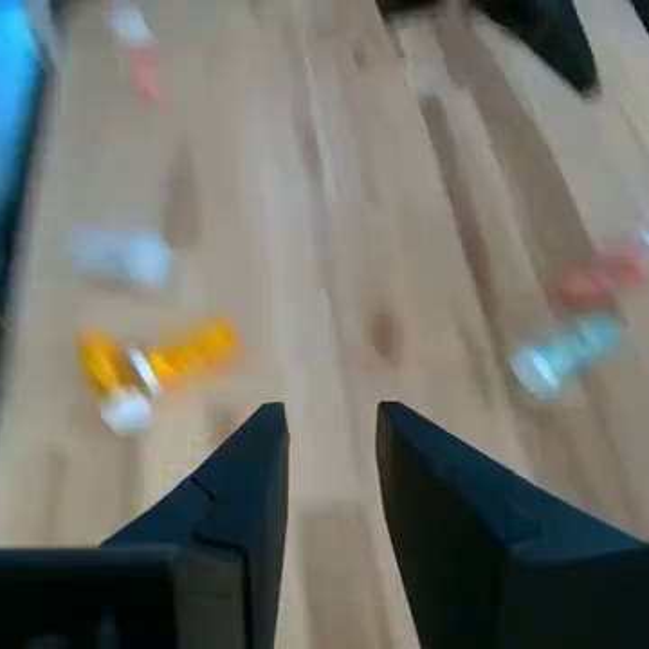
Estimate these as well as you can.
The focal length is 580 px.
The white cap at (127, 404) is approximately 2.9 cm in width.
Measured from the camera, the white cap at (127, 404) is 35.1 cm away.
